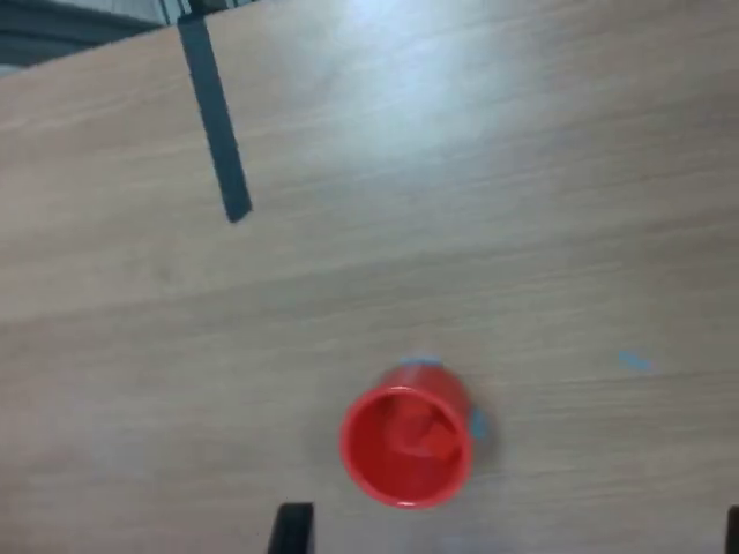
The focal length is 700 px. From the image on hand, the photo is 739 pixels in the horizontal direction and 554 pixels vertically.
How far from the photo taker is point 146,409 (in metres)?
0.64

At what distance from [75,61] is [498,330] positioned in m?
0.40

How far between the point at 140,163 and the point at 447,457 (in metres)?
0.34

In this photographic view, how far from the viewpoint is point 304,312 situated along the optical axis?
1.898 ft

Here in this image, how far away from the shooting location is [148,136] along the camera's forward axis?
57.5cm

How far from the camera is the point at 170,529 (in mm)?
662

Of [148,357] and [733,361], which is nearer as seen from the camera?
[733,361]

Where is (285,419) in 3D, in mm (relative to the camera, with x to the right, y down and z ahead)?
(-71, 121, 606)

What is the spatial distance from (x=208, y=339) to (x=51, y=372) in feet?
0.54

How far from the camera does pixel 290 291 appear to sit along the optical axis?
577mm

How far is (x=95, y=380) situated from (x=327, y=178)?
0.953 feet

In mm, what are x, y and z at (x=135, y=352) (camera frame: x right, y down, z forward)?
(-205, 65, 626)

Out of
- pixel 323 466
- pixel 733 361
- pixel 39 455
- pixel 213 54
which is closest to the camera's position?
pixel 733 361

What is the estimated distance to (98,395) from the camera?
2.119 feet

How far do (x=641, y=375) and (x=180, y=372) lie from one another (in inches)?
14.88

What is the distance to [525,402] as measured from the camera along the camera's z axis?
1.806 feet

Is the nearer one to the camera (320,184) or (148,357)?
(320,184)

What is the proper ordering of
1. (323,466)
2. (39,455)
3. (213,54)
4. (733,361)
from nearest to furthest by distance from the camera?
(733,361) → (213,54) → (323,466) → (39,455)

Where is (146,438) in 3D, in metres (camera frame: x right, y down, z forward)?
(-0.201, 0.144, 0.644)

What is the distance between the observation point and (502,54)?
1.627 feet

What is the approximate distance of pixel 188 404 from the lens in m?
0.62

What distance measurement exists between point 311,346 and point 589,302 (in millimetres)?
223

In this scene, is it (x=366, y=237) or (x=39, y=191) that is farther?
(x=39, y=191)
